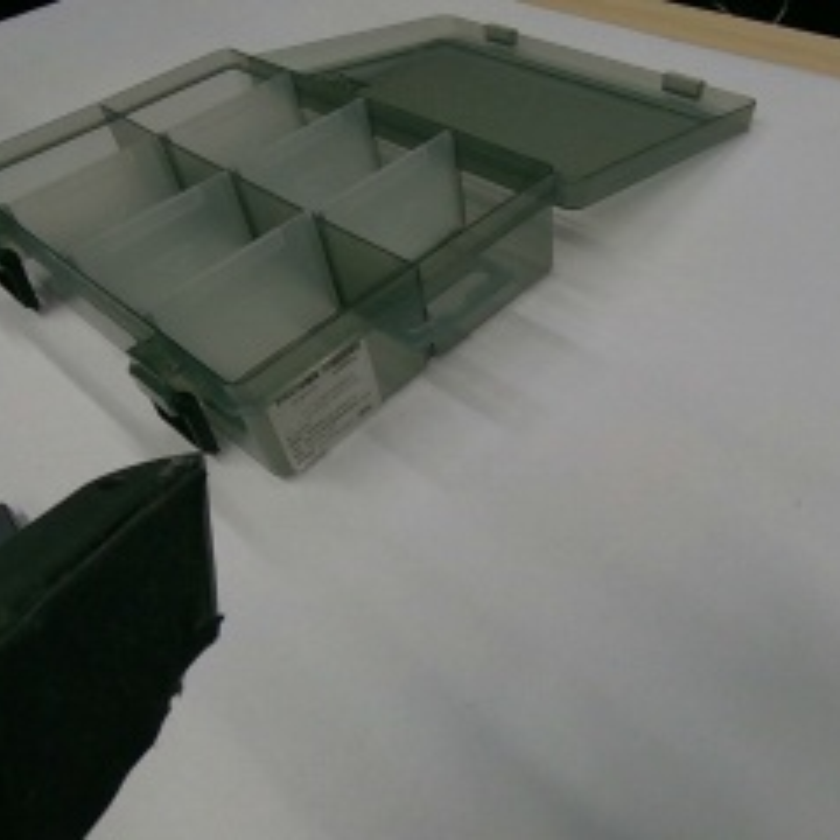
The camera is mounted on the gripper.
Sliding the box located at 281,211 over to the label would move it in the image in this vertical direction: down.
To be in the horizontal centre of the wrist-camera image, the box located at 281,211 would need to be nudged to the right.
